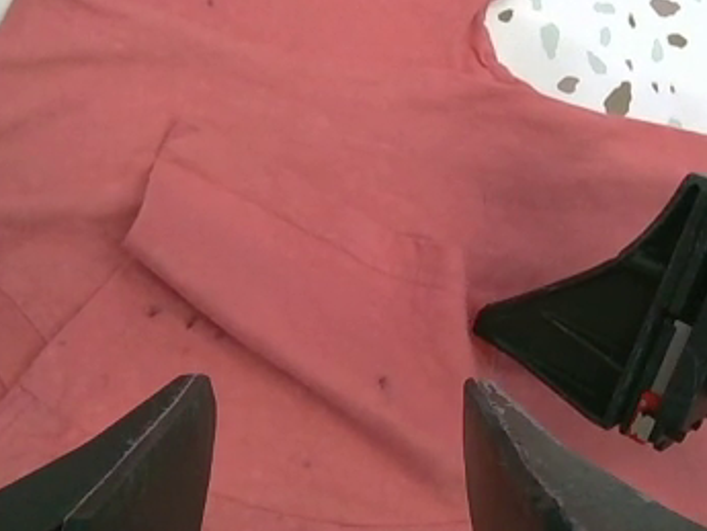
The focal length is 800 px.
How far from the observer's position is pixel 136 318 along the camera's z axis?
0.320 metres

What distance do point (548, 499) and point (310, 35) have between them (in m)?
0.310

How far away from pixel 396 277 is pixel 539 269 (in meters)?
0.076

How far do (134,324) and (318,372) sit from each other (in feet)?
0.256

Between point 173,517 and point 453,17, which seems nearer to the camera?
point 173,517

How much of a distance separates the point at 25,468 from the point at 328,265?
143mm

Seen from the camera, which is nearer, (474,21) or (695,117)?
(474,21)

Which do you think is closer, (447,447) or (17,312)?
(17,312)

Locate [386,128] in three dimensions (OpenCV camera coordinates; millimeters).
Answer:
(15, -64, 370)

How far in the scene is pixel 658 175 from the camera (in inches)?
16.38

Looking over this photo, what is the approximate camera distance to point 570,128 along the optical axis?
0.402 meters

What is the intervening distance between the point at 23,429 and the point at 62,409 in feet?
0.050

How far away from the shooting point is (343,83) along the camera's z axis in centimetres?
36.7

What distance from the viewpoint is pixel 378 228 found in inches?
14.21

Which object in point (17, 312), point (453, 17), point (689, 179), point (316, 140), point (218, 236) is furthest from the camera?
point (453, 17)

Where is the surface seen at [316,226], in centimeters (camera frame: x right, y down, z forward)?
(-1.6, -1.7, 35.1)

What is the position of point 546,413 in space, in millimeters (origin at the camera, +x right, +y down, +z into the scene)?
(91, 69, 374)

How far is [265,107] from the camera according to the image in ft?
1.156

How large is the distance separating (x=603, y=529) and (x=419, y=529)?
0.920ft

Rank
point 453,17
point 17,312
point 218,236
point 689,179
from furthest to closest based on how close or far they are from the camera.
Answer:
point 453,17, point 218,236, point 17,312, point 689,179

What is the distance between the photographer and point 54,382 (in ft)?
1.002

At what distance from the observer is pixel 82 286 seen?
0.316 metres

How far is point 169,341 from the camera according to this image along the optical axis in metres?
0.323
